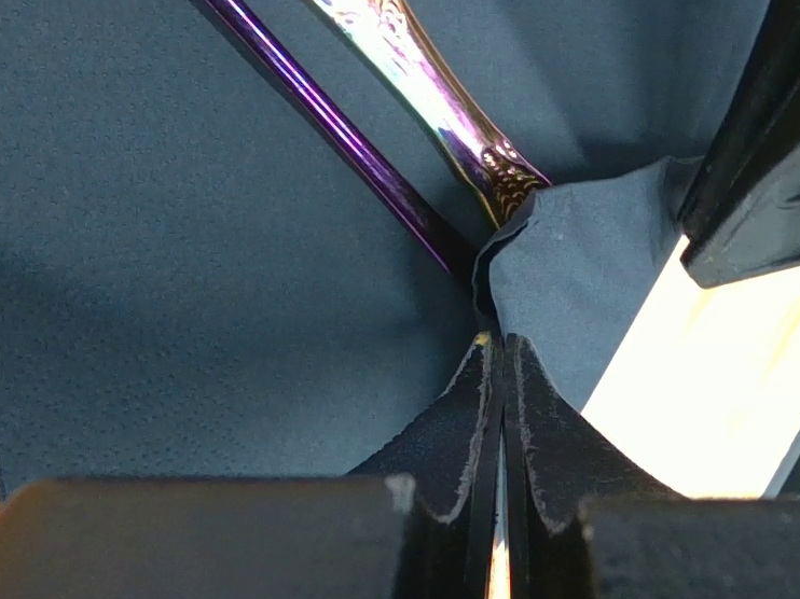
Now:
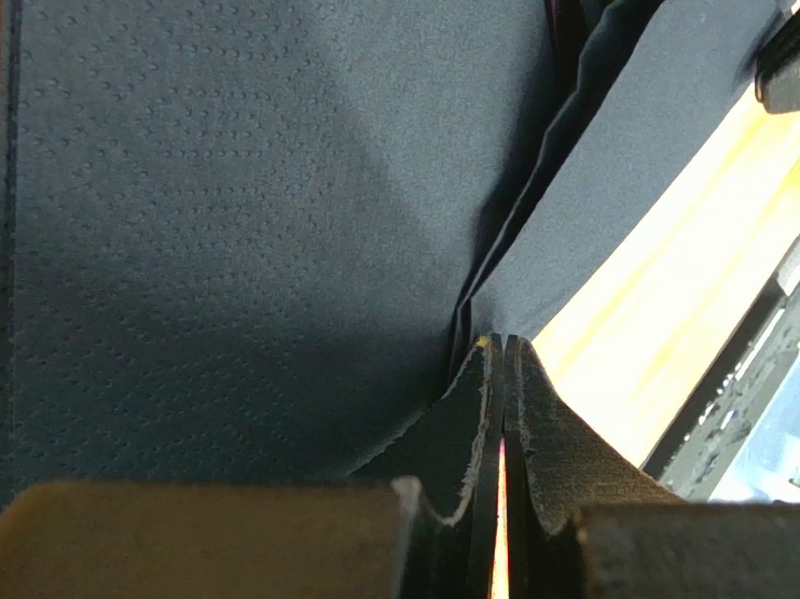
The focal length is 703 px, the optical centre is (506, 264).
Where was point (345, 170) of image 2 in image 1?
[290, 412]
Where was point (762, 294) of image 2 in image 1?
out of view
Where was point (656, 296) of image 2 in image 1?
[690, 380]
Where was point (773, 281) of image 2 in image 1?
out of view
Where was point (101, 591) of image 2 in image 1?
on the gripper
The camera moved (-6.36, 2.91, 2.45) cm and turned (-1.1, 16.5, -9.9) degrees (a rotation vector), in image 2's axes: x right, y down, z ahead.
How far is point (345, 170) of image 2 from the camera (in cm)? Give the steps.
Match in image 1: (290, 412)
Lens distortion: small
Without the rotation = (290, 412) rotated by (1.1, -16.5, 9.9) degrees = (15, 355)
Shift in x = 15 - 345 = -330 px
Pixels from centre = 15 - 506 = -491 px
Depth = (focal length · move right - pixels from centre · move ahead) / shift = (703 · (-6.36) - (-491) · 2.45) / (-330) = (-4471.08 - (-1202.95)) / (-330) = -3268.13 / (-330) = 9.9 cm
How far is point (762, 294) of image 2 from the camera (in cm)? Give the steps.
Match in image 1: out of view, so can't triangulate
Depth by eye ≈ 37.5 cm
